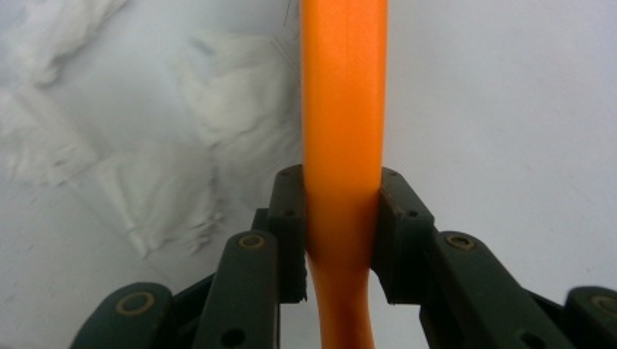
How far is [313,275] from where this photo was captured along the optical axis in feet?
0.323

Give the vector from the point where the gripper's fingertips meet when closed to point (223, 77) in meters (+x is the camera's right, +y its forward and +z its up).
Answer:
(-0.045, 0.024, 0.048)

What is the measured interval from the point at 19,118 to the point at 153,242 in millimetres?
79

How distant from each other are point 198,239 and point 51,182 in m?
0.070

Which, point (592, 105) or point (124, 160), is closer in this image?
point (124, 160)

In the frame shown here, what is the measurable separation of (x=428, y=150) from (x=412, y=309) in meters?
0.083

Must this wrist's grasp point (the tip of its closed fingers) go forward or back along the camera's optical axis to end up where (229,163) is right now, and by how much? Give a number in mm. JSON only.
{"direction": "forward", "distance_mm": 36}

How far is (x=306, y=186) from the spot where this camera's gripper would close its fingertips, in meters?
0.022

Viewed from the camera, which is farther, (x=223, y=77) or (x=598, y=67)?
(x=598, y=67)

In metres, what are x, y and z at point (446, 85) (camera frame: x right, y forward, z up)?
(0.070, 0.159, 0.045)

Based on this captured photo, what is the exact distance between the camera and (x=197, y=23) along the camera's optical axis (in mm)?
144

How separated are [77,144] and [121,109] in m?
0.024

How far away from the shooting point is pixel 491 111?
16.2 centimetres

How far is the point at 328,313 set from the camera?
98 millimetres

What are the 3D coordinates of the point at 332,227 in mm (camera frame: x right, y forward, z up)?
(7, 90, -15)

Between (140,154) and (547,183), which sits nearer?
(140,154)

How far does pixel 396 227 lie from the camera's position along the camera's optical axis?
0.249 feet

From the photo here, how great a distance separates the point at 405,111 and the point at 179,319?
13.4 cm

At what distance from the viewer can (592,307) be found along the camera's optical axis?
5.5 cm

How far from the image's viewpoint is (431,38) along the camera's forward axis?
157mm

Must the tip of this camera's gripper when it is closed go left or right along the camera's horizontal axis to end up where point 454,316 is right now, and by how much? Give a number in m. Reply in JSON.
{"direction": "right", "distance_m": 0.018}

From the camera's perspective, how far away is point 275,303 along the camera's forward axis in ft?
0.178

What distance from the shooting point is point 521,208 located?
168 millimetres

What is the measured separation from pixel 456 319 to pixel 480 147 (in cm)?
12.5

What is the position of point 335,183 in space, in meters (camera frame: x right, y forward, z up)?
(0.008, 0.087, -0.003)
